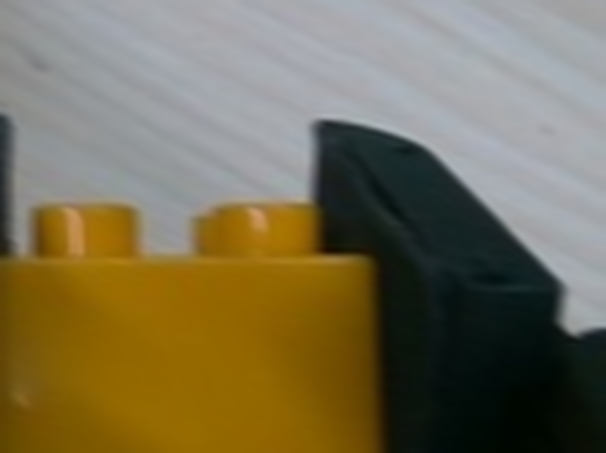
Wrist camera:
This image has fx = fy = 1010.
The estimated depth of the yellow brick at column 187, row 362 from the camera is 87 mm.
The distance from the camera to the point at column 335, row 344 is 89 mm.
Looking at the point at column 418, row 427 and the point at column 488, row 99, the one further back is the point at column 488, row 99.
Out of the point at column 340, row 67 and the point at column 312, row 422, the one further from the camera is the point at column 340, row 67.
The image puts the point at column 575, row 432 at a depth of 74 mm.
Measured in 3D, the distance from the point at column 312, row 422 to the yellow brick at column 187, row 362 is 12 mm.
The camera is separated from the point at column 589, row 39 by 264 mm.
